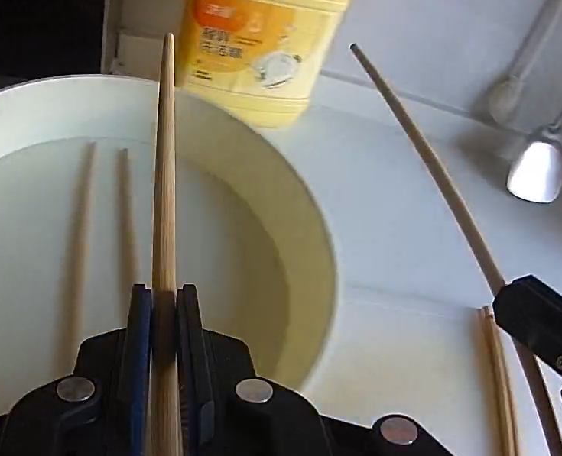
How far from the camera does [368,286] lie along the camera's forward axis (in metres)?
0.382

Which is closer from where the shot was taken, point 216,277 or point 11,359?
point 11,359

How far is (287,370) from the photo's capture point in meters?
0.275

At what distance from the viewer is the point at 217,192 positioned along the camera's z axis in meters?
0.364

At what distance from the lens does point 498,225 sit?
49.9 centimetres

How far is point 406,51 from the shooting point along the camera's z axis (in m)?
0.491

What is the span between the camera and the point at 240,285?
0.321 metres

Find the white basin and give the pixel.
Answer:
[317,234]

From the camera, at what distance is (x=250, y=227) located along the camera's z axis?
13.94 inches

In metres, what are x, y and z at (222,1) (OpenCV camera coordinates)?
(-0.041, -0.182, 0.345)

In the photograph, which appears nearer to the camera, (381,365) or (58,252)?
(58,252)

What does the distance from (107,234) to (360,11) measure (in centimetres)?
34.2

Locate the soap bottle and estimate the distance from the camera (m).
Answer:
[262, 22], 0.363 m

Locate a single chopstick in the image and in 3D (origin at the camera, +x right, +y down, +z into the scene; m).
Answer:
(164, 160), at (-0.040, -0.023, 0.156)

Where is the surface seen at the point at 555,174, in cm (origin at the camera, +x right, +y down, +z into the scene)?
(35.8, -5.6, 52.6)

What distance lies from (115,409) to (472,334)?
36.5 centimetres

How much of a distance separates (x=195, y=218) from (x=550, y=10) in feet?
1.533

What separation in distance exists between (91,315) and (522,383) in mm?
359

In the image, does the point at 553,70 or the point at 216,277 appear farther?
the point at 553,70

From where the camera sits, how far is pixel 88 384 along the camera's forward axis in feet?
0.249
